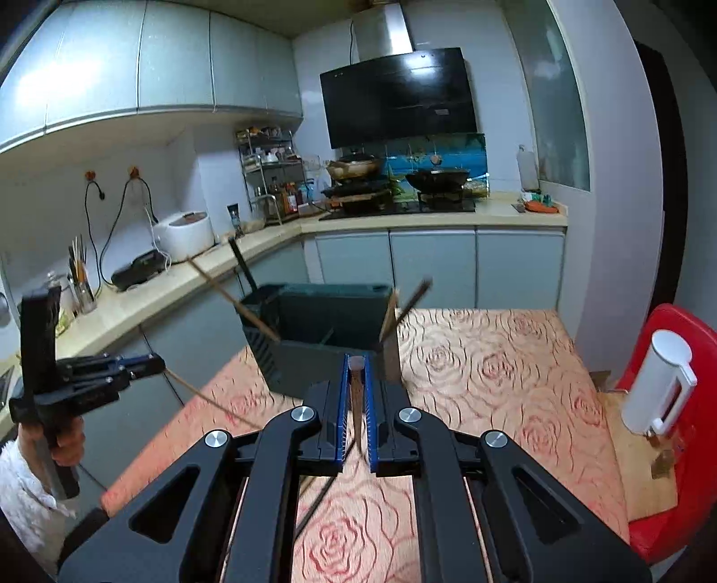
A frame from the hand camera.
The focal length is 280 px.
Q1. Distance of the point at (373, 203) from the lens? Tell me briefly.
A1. I'd say 1.352 m.

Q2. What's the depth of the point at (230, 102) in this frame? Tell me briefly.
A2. Close to 1.014 m.

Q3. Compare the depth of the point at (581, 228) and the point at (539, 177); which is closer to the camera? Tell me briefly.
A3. That's the point at (581, 228).

